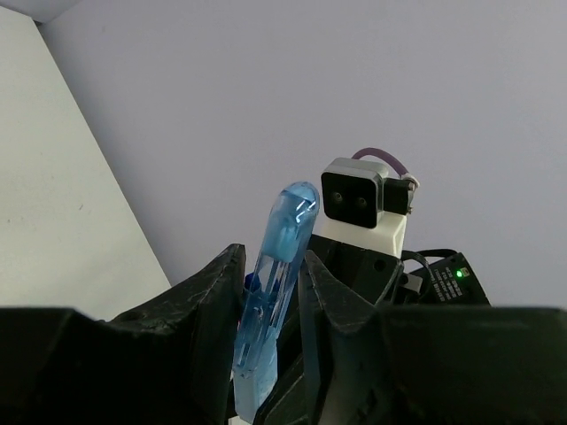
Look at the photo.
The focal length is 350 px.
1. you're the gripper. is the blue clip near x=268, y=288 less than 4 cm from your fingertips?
Yes
